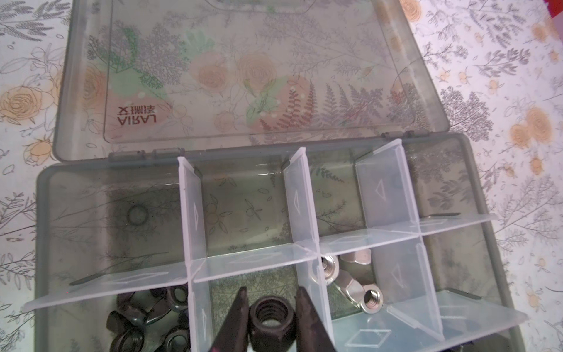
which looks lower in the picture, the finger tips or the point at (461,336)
The point at (461,336).
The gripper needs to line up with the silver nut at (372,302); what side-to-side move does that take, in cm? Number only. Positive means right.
8.3
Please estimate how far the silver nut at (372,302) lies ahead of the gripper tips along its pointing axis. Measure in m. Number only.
0.042
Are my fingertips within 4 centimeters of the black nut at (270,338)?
Yes.
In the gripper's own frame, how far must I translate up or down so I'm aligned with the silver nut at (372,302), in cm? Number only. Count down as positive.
6.7
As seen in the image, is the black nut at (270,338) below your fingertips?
Yes.
